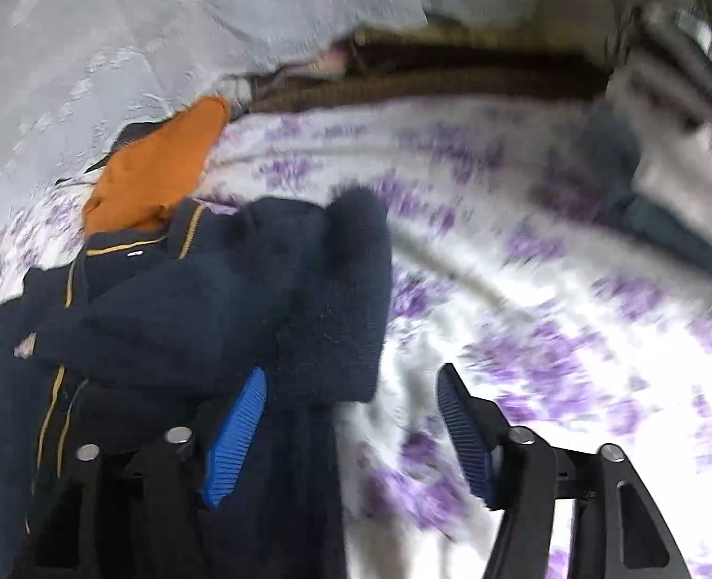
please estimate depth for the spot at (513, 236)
7.5 in
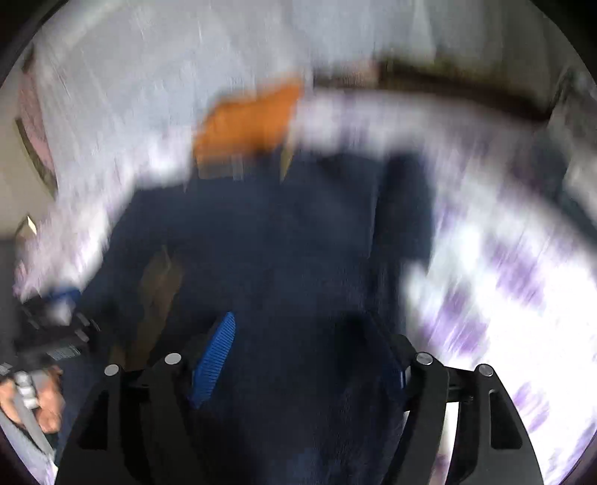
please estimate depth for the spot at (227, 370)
4.2 in
